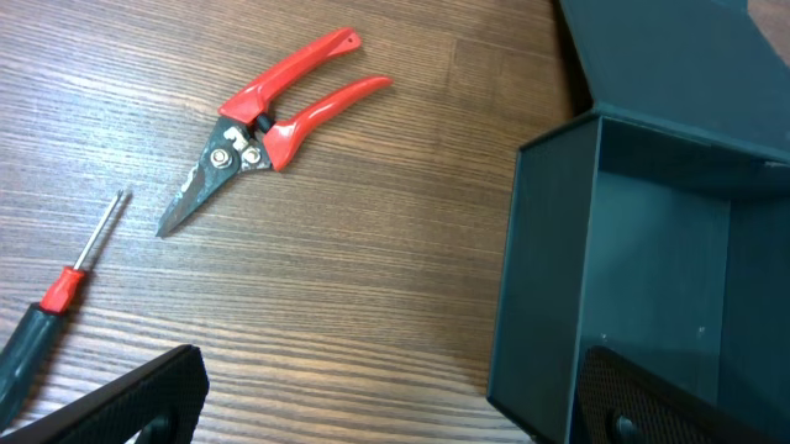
how far is the pliers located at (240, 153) off the gripper centerline, left or right? Round it.
left 4 inches

Is the fingertip distance to the screwdriver shorter than 4 inches? Reply YES or NO.
NO

Is the gap between the fingertips and the box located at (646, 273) smaller than 5 inches? Reply YES or NO.
NO

